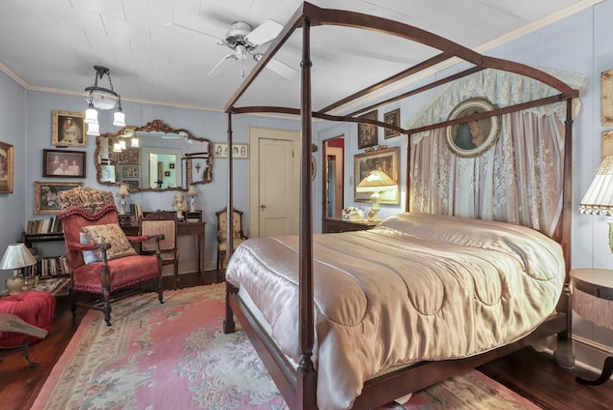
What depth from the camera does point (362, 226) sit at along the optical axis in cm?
350

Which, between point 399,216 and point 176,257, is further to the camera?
point 176,257

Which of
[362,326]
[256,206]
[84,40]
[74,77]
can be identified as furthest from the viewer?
[256,206]

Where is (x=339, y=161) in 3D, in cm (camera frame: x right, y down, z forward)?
(76, -102, 694)

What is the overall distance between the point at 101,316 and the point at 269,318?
2.23 metres

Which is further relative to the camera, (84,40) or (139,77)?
(139,77)

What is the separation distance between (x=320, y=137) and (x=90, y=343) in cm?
430

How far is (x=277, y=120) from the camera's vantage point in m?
5.10

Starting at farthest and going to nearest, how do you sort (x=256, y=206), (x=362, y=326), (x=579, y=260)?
(x=256, y=206)
(x=579, y=260)
(x=362, y=326)

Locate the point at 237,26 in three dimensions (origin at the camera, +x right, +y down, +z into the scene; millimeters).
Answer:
(-515, -1335, 2247)

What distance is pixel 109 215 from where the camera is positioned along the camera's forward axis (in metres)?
3.35

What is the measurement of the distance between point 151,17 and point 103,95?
1.04m

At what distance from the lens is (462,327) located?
1.51 m

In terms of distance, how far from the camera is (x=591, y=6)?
204cm

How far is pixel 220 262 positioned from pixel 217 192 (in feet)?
3.53

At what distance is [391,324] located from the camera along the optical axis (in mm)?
1309

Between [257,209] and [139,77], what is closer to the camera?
[139,77]

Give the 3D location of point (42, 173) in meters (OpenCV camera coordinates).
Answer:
(-3.29, -0.39, 3.73)

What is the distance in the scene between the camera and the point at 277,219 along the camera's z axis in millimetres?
5156

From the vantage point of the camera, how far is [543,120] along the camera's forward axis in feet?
7.38

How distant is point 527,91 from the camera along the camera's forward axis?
2.36 m

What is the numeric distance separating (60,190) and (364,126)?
161 inches

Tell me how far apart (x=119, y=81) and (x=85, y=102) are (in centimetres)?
87
